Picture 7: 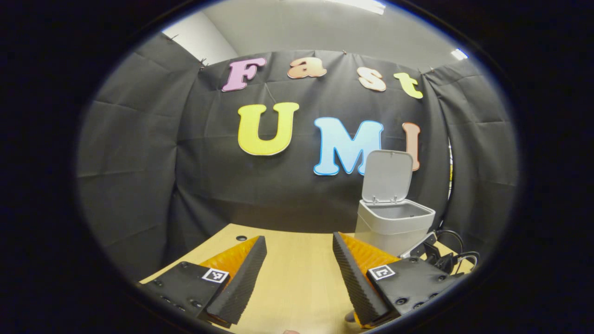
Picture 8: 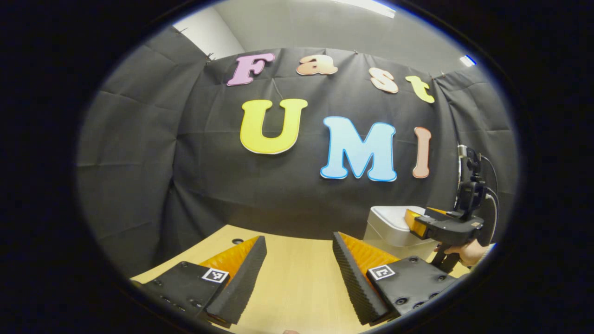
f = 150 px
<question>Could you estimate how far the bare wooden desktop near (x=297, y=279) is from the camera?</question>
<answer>40.1cm</answer>
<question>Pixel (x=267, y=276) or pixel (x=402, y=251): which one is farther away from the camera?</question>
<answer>Pixel (x=267, y=276)</answer>
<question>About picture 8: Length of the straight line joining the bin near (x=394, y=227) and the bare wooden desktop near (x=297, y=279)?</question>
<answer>39.0cm</answer>
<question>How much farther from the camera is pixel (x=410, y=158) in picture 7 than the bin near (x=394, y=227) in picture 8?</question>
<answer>20.6cm</answer>
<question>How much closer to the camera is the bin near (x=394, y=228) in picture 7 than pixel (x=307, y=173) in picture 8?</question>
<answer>43.1cm</answer>
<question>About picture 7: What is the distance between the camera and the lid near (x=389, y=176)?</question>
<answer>50.3cm</answer>
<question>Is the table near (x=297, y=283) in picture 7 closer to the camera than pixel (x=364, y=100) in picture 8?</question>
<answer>Yes</answer>
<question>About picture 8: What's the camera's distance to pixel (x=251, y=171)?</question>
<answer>74.1cm</answer>
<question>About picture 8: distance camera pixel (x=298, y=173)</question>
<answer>73.4cm</answer>
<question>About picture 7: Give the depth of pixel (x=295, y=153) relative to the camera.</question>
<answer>79.4cm</answer>
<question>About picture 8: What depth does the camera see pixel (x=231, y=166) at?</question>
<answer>74.4cm</answer>
